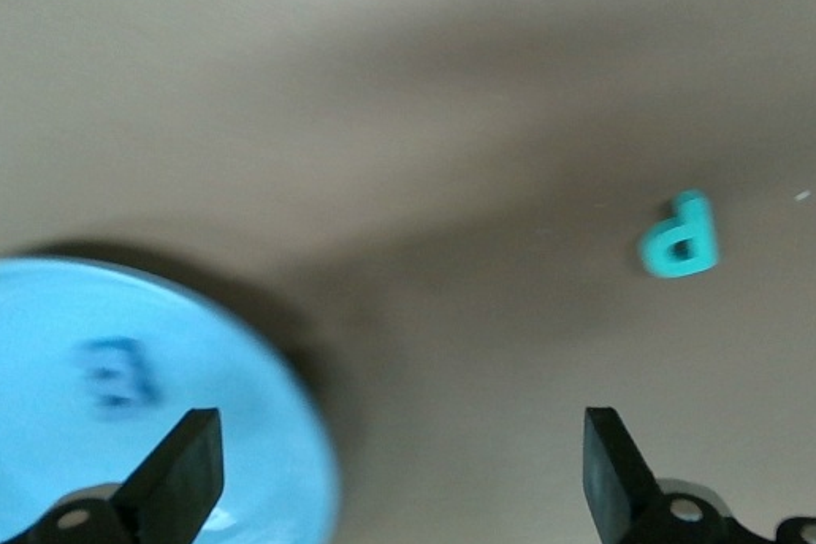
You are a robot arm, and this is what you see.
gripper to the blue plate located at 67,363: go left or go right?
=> left
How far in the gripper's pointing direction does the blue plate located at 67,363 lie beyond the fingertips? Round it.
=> approx. 9 cm
